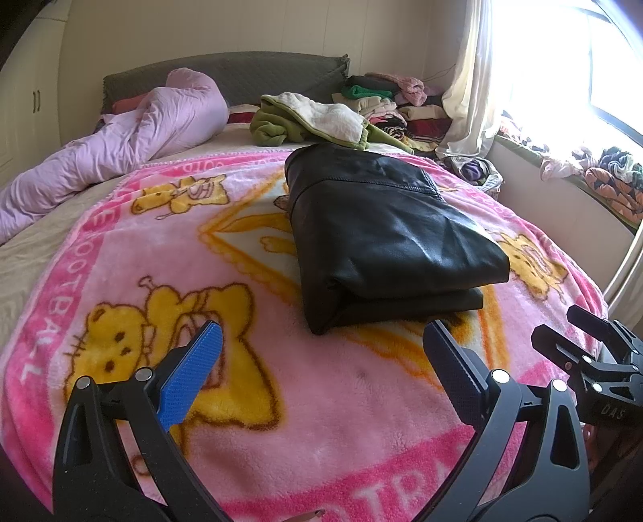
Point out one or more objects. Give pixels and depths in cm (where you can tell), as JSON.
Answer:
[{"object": "black leather garment", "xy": [385, 236], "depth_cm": 20.5}, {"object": "crumpled lilac duvet", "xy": [119, 141]}, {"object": "grey headboard", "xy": [226, 77], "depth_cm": 143.4}, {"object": "curtain", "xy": [469, 81], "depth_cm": 131.2}, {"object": "pink cartoon blanket", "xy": [281, 402], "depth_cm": 14.9}]

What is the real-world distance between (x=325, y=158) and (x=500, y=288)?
310 mm

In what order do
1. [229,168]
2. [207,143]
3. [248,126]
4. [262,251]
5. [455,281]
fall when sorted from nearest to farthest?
1. [455,281]
2. [262,251]
3. [229,168]
4. [207,143]
5. [248,126]

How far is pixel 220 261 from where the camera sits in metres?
0.273

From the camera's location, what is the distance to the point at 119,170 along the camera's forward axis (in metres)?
0.562

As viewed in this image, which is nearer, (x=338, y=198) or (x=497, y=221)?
(x=338, y=198)

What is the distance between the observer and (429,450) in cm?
12.4

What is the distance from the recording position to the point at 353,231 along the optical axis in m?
0.206

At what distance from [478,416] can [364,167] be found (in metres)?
0.322

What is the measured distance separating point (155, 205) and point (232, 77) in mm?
1716

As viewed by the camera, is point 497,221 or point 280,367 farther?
point 497,221

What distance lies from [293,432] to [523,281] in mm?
377

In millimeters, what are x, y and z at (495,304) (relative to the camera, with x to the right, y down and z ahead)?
(218, 61, 250)

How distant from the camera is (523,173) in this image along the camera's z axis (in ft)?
4.152

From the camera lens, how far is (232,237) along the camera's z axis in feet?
1.037

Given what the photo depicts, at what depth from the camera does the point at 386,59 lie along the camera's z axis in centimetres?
181.9

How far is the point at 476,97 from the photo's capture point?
130.9 centimetres

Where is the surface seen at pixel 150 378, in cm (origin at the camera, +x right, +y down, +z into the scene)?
(-5.8, 4.1, 6.2)
